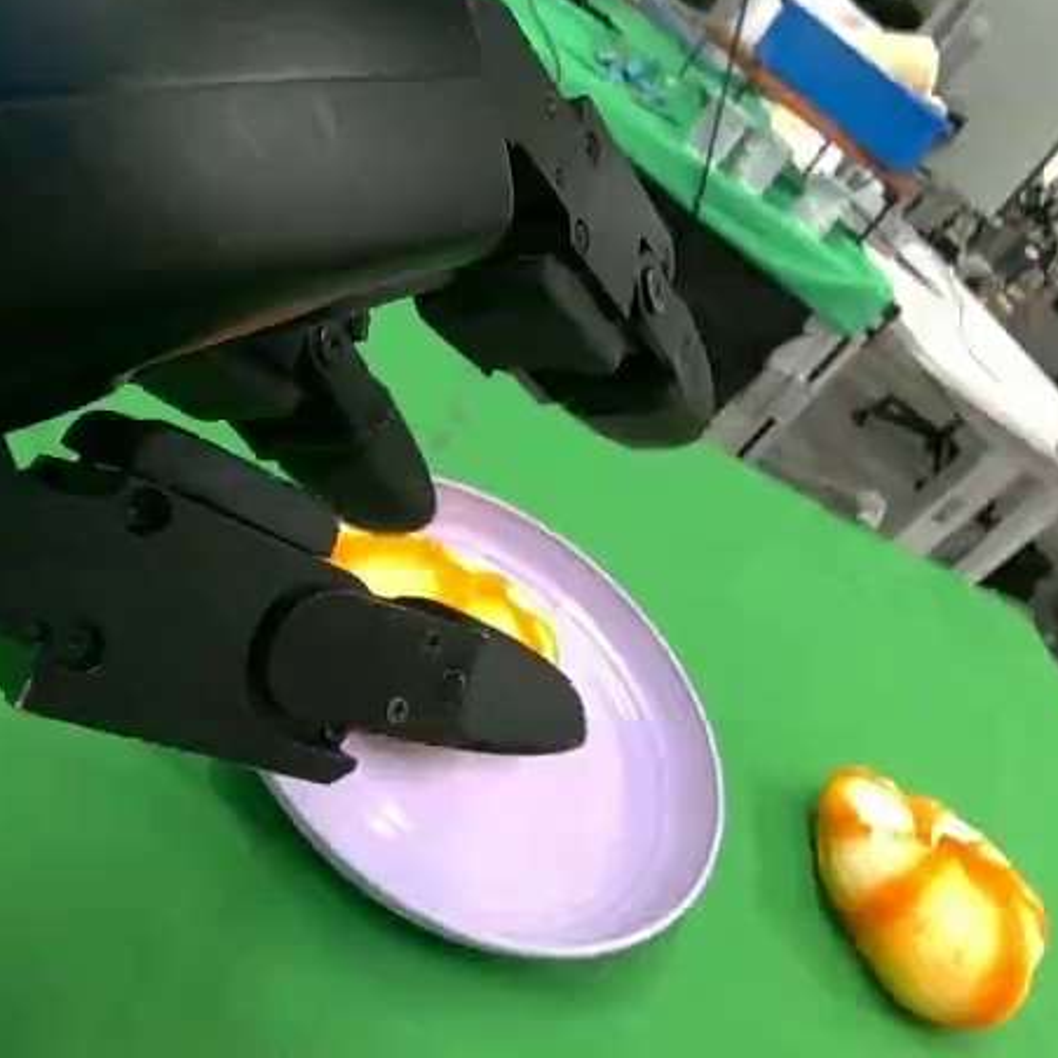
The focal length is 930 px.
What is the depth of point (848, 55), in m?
1.027
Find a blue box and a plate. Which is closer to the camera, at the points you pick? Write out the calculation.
Blue box: at (848, 83), depth ≈ 103.3 cm
Plate: at (587, 862), depth ≈ 31.1 cm
Depths: 31.1 < 103.3
Closer: plate
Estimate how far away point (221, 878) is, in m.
0.244
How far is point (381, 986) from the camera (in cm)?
24.6
